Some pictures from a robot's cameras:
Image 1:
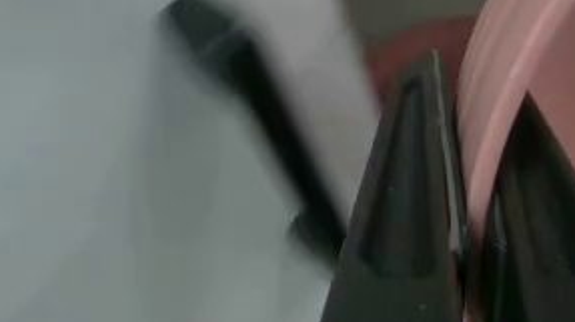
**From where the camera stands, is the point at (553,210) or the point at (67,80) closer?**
the point at (553,210)

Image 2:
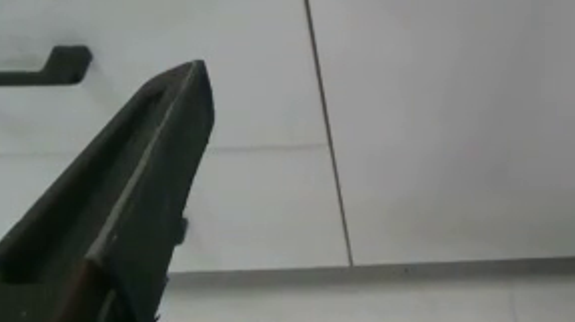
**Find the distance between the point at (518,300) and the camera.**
72.1 cm

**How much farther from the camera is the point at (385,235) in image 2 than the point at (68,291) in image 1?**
42.0 cm

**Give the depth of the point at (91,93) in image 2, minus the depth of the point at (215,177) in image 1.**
24.3 cm

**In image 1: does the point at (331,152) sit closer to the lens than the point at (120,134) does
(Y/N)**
N

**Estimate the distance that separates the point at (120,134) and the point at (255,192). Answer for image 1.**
5.5 cm

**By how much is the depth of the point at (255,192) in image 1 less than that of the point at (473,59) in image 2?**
17.8 cm

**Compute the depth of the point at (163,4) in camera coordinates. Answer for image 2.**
37.3 cm

